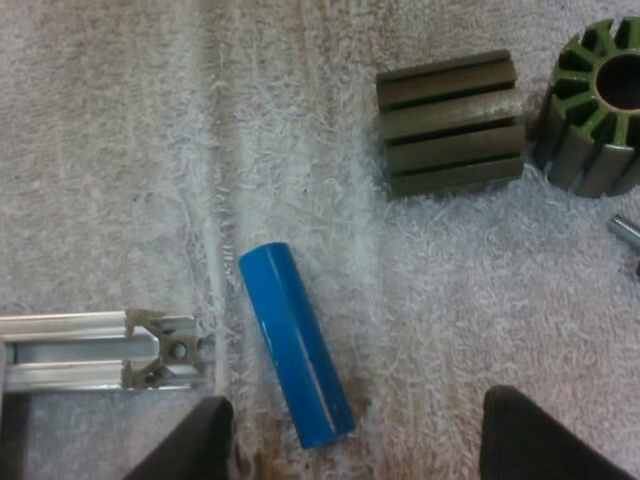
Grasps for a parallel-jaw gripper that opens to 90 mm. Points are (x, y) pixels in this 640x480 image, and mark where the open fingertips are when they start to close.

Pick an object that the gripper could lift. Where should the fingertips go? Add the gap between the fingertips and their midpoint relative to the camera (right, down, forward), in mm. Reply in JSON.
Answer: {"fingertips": [[427, 252], [445, 49]], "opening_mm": 72, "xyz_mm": [35, -34, 202]}

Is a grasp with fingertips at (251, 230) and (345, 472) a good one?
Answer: Yes

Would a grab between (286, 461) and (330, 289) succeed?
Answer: No

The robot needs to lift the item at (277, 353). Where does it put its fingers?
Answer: [[241, 365], [355, 318]]

